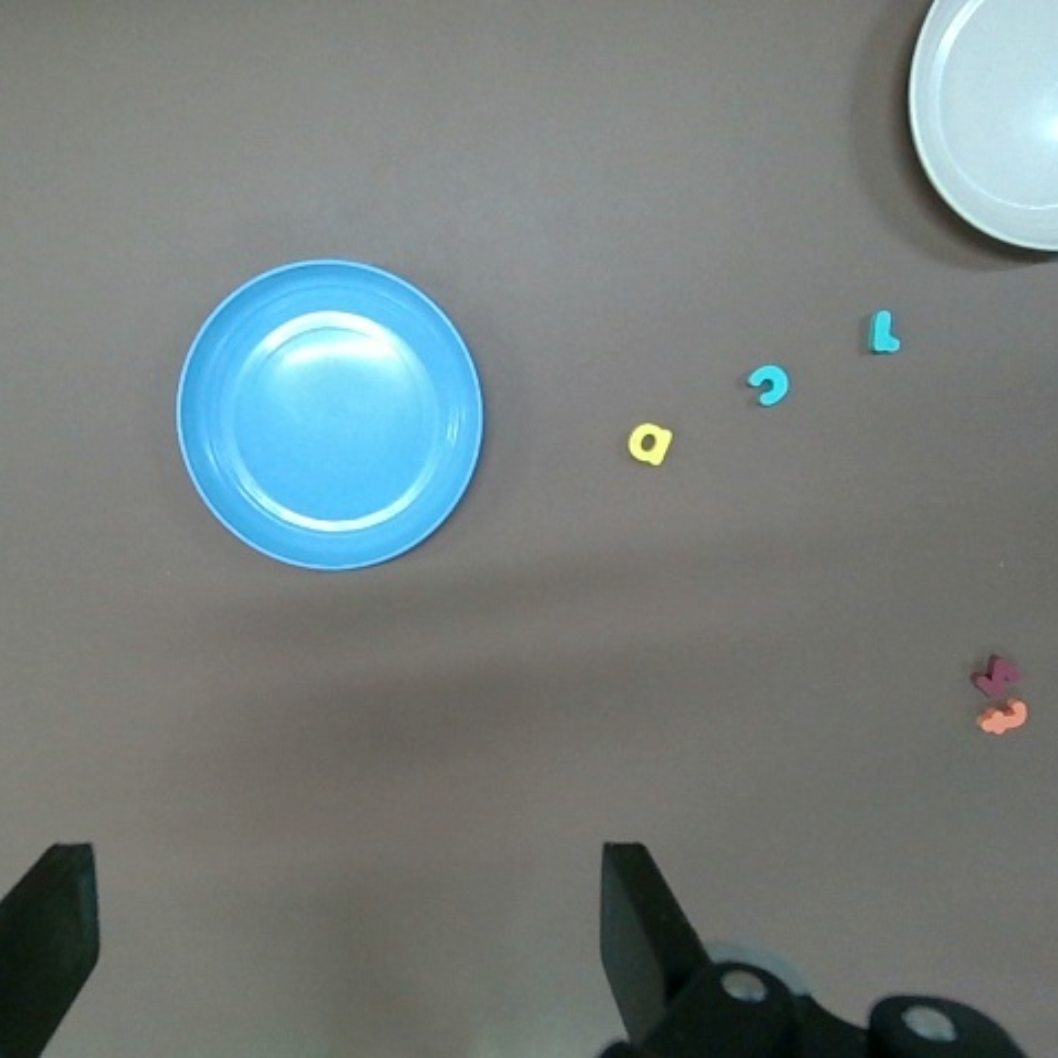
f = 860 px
Operator: Determine whether the blue plate is wider than 0.38m. Yes or no?
Robot: no
